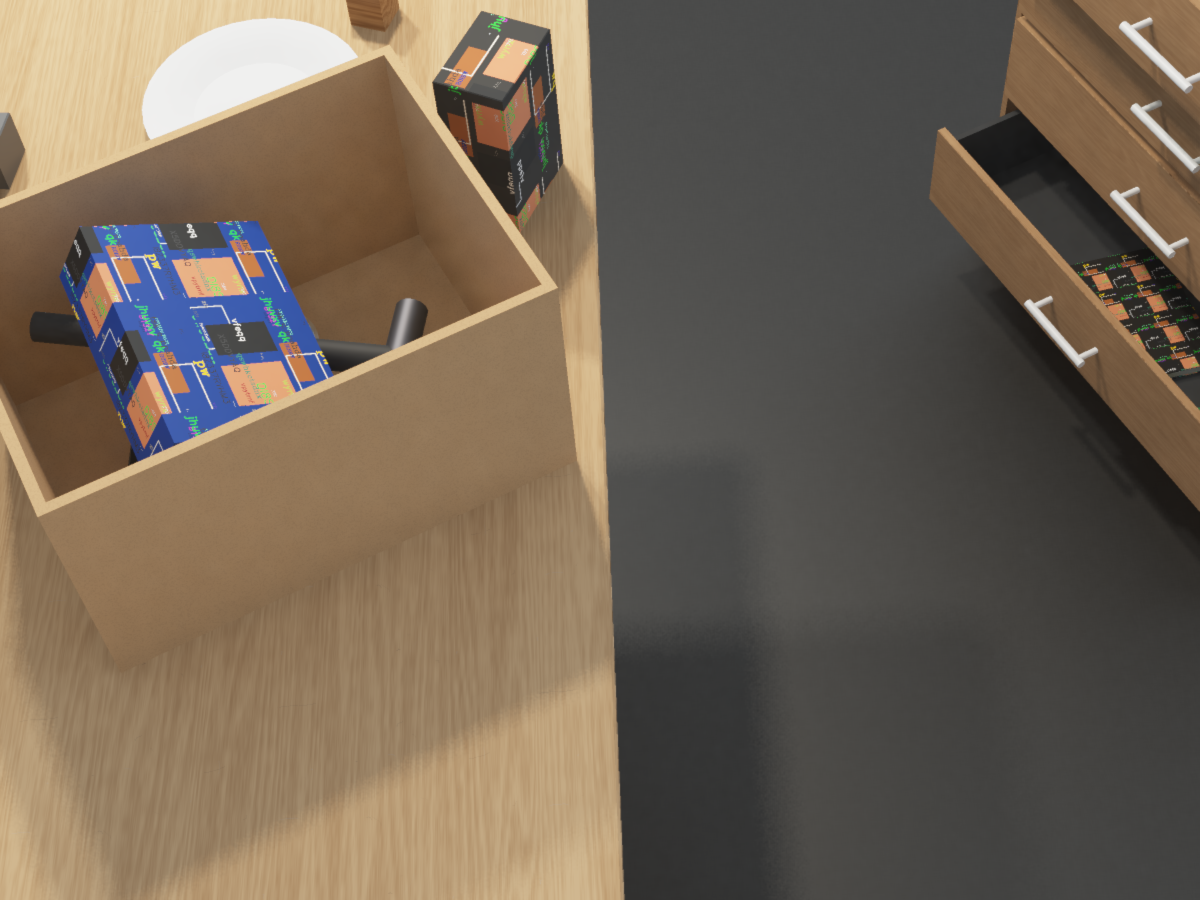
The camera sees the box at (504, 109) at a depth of 1.60 m.
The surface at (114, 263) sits 1.43 m from the camera.
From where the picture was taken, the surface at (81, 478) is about 1.59 m away.
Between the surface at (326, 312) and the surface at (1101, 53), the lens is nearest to the surface at (326, 312).
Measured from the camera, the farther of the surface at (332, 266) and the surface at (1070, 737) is the surface at (1070, 737).
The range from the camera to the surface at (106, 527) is 1.34 m.
